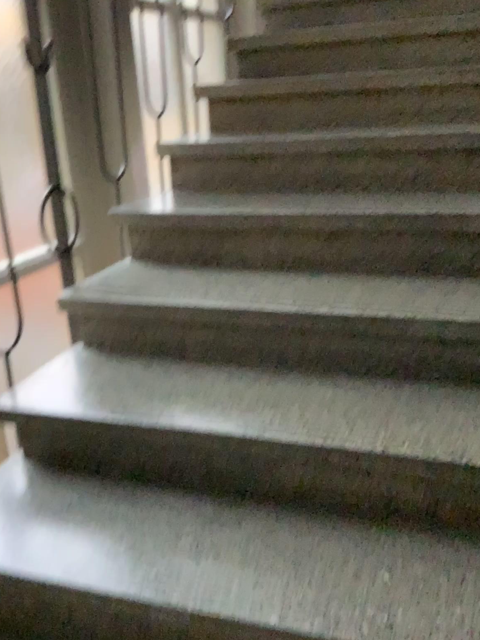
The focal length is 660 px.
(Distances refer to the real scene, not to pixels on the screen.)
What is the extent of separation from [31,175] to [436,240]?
5.09 feet

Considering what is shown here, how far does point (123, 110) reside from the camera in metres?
2.48

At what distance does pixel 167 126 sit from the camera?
9.67ft

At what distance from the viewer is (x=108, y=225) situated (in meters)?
2.55

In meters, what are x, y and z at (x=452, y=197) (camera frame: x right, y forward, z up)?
(0.56, 1.79, 0.33)

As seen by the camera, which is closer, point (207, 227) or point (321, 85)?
point (207, 227)

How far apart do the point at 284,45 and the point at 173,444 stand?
1729 millimetres

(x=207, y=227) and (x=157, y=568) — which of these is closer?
(x=157, y=568)

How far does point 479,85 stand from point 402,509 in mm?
1489

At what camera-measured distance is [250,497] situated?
4.43ft

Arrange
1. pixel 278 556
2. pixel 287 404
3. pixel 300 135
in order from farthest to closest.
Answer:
pixel 300 135, pixel 287 404, pixel 278 556

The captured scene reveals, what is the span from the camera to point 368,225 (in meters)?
1.71

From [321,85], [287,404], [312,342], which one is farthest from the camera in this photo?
[321,85]

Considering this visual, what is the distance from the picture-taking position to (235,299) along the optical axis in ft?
5.29

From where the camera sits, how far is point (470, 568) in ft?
3.70

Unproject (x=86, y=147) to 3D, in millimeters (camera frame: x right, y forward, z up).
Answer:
(-568, 2458, 639)

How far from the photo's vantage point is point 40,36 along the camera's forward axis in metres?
2.37

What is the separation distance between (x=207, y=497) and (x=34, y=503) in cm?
36

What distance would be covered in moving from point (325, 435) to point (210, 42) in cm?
224

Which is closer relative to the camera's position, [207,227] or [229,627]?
[229,627]

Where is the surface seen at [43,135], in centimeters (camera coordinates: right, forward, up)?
(-74, 248, 69)

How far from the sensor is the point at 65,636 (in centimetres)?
122

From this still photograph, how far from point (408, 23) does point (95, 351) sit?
166 cm
